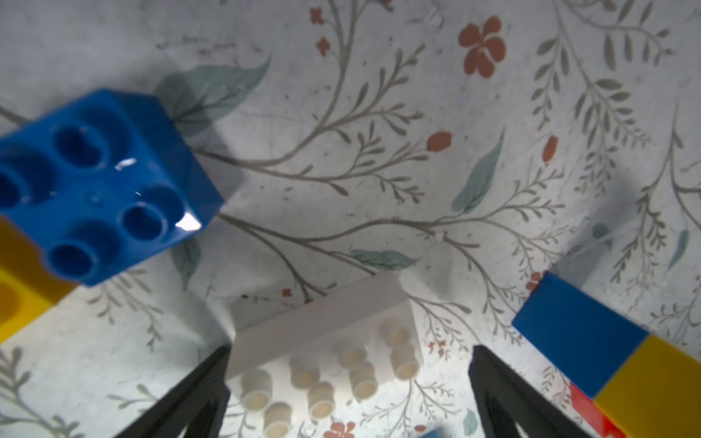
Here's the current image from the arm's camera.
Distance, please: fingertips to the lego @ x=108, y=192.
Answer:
About 8.7 centimeters.
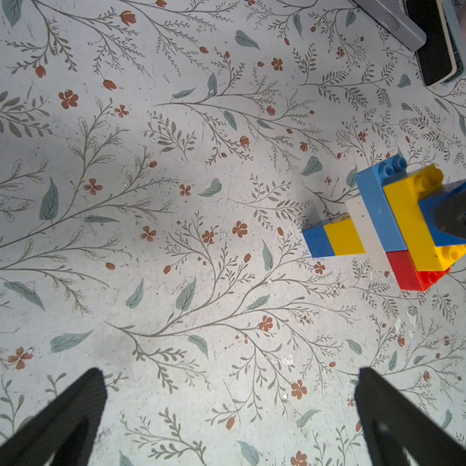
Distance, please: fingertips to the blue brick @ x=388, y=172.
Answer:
About 17.7 centimeters.
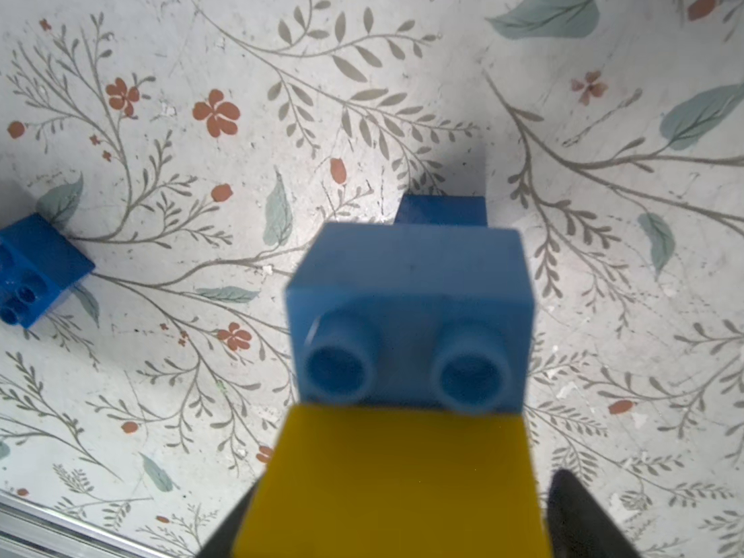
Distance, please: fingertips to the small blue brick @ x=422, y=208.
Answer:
About 8.7 centimeters.
